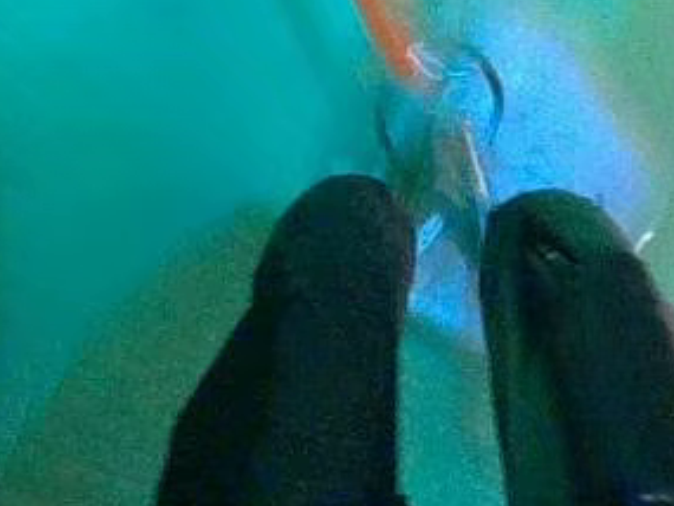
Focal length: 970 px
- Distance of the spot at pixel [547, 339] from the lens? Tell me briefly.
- The depth of the spot at pixel [547, 339] is 7.6 centimetres.
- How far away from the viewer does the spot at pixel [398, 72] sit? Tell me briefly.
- The spot at pixel [398, 72] sits 12.4 centimetres from the camera.
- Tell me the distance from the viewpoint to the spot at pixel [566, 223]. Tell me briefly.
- The range from the camera to the spot at pixel [566, 223] is 8.8 centimetres.
